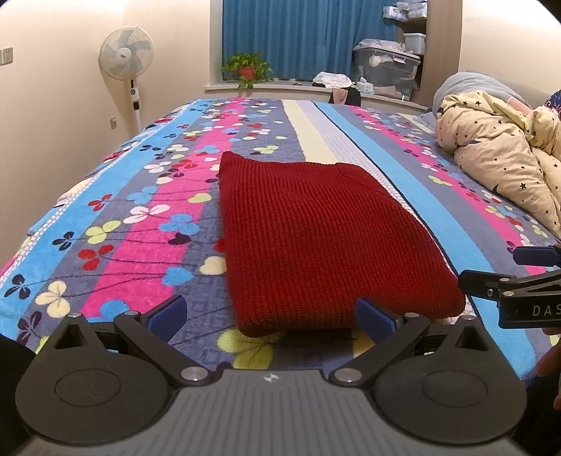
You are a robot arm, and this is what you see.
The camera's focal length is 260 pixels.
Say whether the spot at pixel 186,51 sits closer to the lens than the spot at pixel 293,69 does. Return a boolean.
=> true
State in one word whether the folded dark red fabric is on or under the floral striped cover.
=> On
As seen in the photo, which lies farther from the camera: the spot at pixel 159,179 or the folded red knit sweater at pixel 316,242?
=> The farther one is the spot at pixel 159,179.
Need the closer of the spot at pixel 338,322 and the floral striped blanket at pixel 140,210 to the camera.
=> The nearer one is the spot at pixel 338,322.
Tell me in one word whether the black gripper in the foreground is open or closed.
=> Open
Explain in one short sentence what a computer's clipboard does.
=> It temporarily holds copied or cut data so it can be pasted elsewhere.
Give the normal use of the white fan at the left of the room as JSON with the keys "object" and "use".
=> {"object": "fan", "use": "moving air to cool people or a room"}
